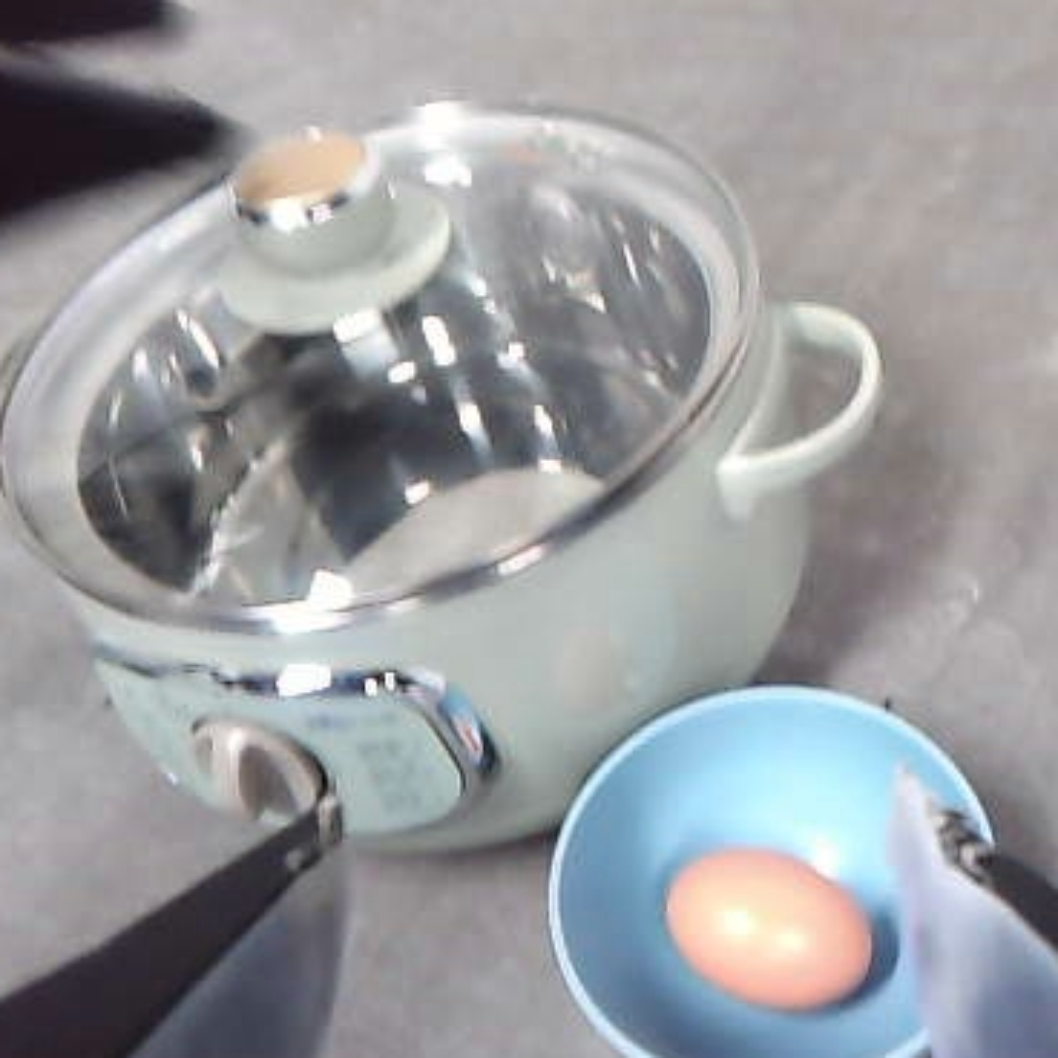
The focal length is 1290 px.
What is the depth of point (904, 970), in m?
0.363
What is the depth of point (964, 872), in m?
0.113
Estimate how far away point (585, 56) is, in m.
0.782
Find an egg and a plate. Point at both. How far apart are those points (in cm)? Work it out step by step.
Egg: at (769, 930), depth ≈ 35.7 cm
Plate: at (639, 1004), depth ≈ 35.6 cm
Difference across the image ≈ 4.1 cm
Depth difference = 35.7 - 35.6 = 0.1 cm
Total distance = √(difference across the image² + depth difference²) = √(4.1² + 0.1²) = 4.1 cm
